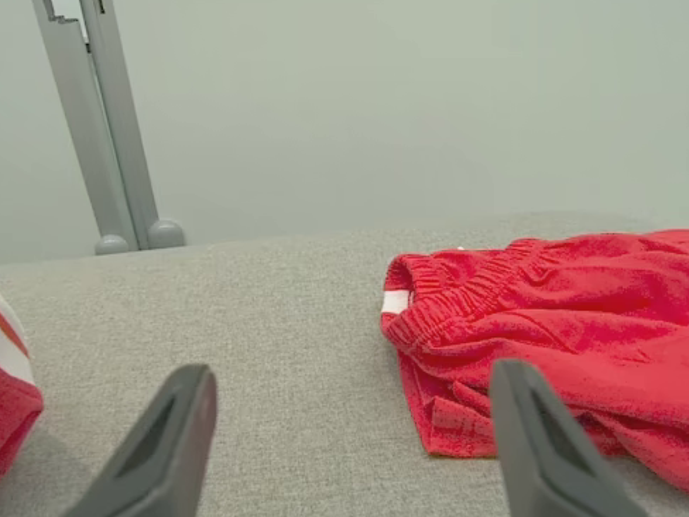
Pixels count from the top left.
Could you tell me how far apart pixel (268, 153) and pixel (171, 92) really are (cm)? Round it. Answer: Roughly 12cm in a straight line.
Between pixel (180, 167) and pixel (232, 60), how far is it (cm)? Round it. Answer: About 13cm.
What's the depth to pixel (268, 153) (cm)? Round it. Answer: Maybe 78cm.
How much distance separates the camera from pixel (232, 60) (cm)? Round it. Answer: About 72cm.
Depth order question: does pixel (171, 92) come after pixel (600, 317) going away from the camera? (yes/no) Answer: yes
